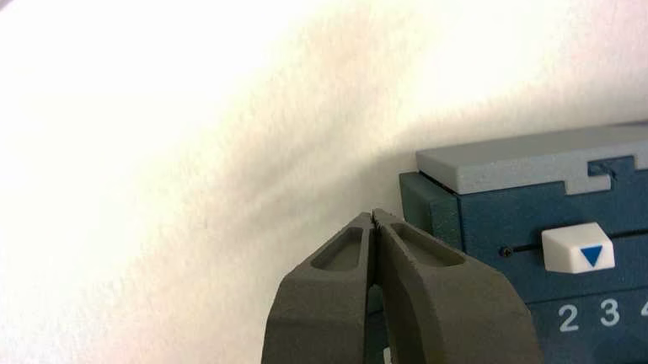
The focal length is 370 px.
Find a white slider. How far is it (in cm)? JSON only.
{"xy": [578, 248], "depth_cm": 11.1}
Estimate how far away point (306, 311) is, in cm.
7.2
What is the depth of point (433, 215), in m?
0.12
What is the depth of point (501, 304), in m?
0.07
